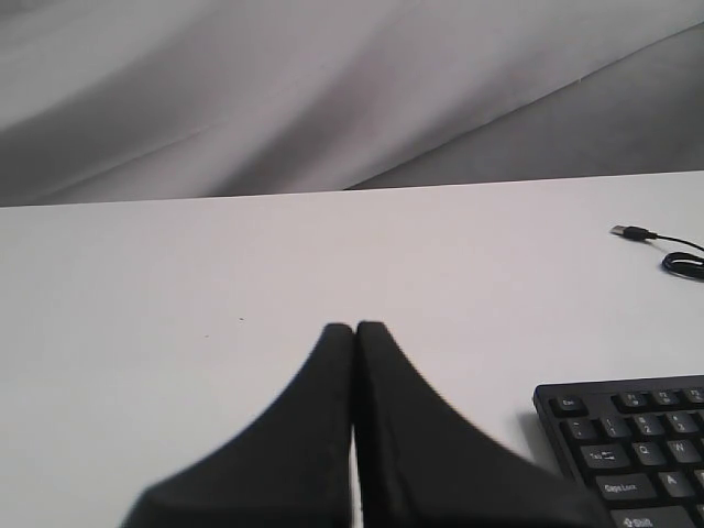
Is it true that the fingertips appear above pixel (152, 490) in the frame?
yes
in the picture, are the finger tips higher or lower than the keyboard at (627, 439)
higher
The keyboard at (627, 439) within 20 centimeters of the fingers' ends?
no
